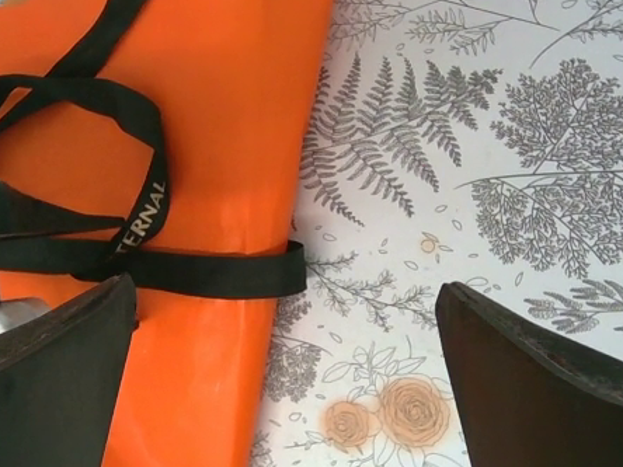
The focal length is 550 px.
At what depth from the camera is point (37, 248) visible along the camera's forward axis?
1.126 feet

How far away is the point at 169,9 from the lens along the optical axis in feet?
1.013

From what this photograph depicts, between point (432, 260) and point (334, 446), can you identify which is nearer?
point (432, 260)

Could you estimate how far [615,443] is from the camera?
70 mm

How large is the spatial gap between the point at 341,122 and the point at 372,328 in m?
0.123

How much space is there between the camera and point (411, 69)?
1.023 ft

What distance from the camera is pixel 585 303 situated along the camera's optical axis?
0.908ft

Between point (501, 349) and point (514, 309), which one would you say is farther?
point (514, 309)

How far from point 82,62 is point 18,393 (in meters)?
0.302

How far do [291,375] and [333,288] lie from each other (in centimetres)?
6.2

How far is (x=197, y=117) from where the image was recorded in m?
0.314

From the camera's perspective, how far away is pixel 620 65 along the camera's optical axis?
0.270 metres

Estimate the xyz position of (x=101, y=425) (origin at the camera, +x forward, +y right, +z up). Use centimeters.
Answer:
(12.4, -4.8, -4.4)

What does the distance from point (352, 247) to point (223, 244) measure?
75mm

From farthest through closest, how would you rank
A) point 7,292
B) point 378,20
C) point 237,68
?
point 7,292, point 378,20, point 237,68

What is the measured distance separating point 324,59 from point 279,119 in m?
0.063

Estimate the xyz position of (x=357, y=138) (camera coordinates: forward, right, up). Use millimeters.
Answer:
(325, 27, 56)

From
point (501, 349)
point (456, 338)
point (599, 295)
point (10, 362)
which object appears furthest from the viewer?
point (599, 295)

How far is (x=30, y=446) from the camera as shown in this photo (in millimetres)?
90

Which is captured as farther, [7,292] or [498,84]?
[7,292]

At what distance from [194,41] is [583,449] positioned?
28.7cm

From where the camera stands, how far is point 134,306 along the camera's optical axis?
0.493 ft

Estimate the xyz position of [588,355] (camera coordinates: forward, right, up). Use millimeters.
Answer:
(95, 47, -21)
